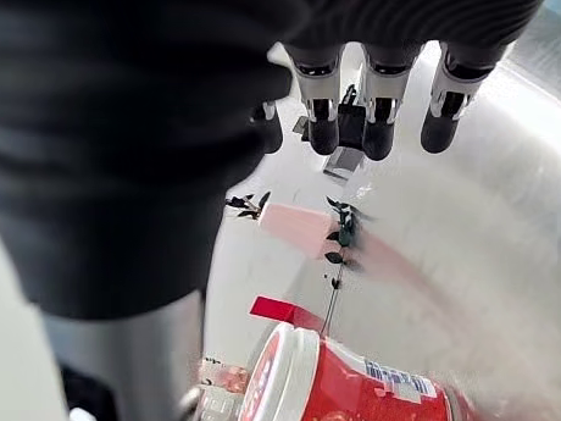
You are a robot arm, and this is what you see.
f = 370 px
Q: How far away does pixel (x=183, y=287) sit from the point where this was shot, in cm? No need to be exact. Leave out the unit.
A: 7
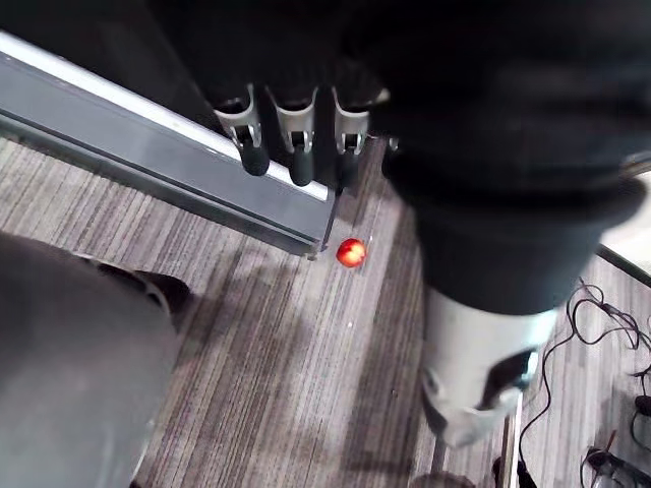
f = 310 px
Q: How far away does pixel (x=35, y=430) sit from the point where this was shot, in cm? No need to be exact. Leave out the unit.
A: 13
